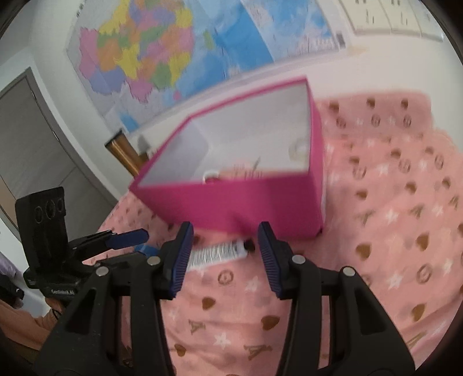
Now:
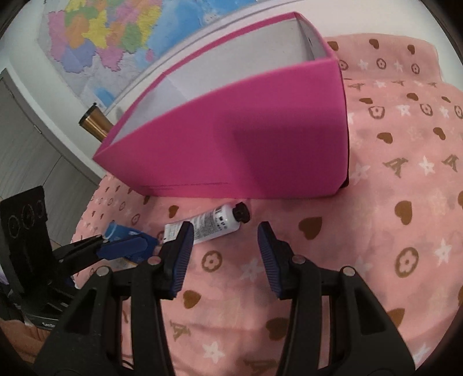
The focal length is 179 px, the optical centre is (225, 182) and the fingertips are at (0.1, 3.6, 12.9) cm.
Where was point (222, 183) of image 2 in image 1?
[234, 220]
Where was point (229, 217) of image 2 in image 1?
[240, 247]
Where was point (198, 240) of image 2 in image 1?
[216, 262]
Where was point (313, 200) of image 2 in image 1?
[298, 240]
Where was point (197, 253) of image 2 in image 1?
[214, 271]
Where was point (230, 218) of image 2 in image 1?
[241, 248]
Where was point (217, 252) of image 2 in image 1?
[230, 271]
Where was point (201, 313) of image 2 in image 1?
[215, 312]
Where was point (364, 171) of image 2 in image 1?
[337, 222]
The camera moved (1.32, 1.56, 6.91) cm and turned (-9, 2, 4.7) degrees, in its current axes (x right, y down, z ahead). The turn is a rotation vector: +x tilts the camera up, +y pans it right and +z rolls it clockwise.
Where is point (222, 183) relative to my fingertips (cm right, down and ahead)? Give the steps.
Same point in image 1: (234, 220)
Lens distortion: too large to triangulate
Estimated depth ≈ 15.2 cm
Right of the camera = (x - centre x) * depth / focal length = (222 - 225) * 15.2 / 179 = -0.3 cm
Down from the camera = (y - centre y) * depth / focal length = (183 - 182) * 15.2 / 179 = 0.1 cm
Offset = (right, down, depth) - fingertips = (-0.3, 0.1, 15.2) - (0.1, 3.6, 12.9) = (-0.4, -3.5, 2.3) cm
Would closing now pinch that exact spot? no
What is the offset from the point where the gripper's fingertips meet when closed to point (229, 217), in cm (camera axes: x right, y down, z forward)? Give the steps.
Same point in image 1: (240, 247)
Lens distortion: small
Without the rotation = (240, 247) rotated by (9, -2, -4.7) degrees = (237, 215)
Parallax in x = 237 - 229 = 8 px, too small to triangulate
Estimated depth ≈ 13.9 cm
Right of the camera = (x - centre x) * depth / focal length = (229 - 225) * 13.9 / 179 = 0.3 cm
Down from the camera = (y - centre y) * depth / focal length = (217 - 182) * 13.9 / 179 = 2.7 cm
Offset = (right, down, depth) - fingertips = (0.3, 2.7, 13.9) - (0.1, 3.6, 12.9) = (0.2, -0.9, 1.0) cm
Would closing now pinch that exact spot? maybe
